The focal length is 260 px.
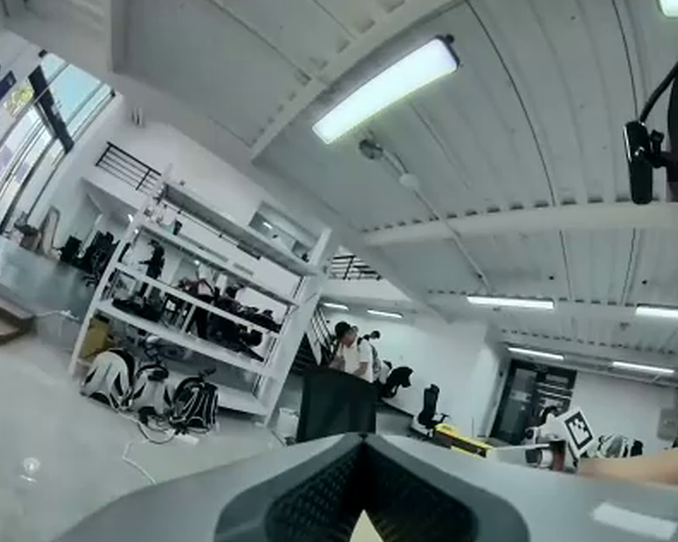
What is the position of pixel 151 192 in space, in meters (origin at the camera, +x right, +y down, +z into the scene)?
(-1.611, -0.706, 1.994)

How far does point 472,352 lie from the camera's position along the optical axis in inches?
178.97

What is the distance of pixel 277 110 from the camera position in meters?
2.332

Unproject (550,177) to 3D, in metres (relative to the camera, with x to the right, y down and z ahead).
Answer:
(1.672, -0.813, 1.683)

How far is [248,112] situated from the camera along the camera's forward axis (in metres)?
2.462

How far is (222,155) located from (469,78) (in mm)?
2647

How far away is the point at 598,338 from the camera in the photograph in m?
3.412

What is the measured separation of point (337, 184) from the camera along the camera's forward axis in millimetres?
3121

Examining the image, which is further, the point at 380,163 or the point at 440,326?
the point at 440,326

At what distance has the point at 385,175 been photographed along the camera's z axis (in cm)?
264.1

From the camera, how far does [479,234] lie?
8.182 feet

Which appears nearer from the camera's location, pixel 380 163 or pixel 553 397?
pixel 380 163

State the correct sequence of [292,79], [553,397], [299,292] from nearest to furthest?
[292,79] < [299,292] < [553,397]

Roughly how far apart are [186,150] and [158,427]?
836.7 centimetres

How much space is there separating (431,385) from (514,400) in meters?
2.365

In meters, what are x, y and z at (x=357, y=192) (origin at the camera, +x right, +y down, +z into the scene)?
(0.220, -0.951, 3.110)

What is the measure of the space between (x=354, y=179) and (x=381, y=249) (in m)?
1.564

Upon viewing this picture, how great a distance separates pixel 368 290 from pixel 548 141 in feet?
15.843

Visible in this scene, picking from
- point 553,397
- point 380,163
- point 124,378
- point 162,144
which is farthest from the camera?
point 162,144

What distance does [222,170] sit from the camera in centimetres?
809.1

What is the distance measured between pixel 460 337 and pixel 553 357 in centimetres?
205.0

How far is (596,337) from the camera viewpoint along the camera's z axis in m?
3.398

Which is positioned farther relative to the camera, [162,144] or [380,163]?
[162,144]
